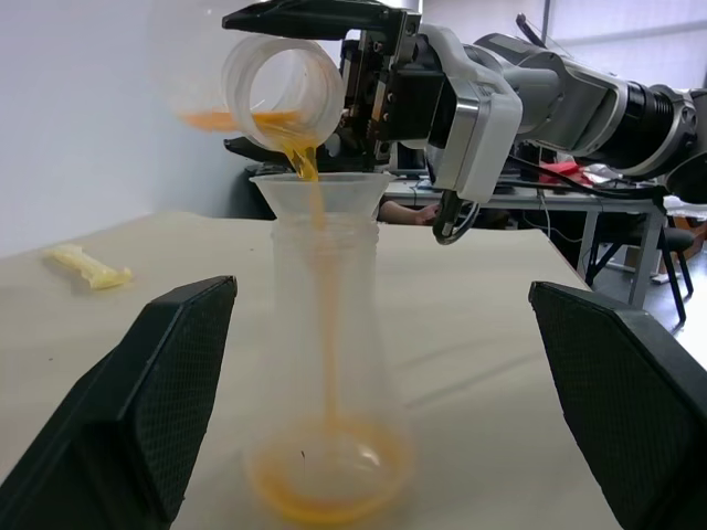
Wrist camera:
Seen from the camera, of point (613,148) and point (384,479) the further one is point (613,148).
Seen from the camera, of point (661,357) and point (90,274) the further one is point (90,274).
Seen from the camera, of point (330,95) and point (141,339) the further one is point (330,95).
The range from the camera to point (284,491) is 20.4 centimetres.
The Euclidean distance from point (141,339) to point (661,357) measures 7.9 centimetres.
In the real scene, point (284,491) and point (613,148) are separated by 28.8 centimetres, point to point.
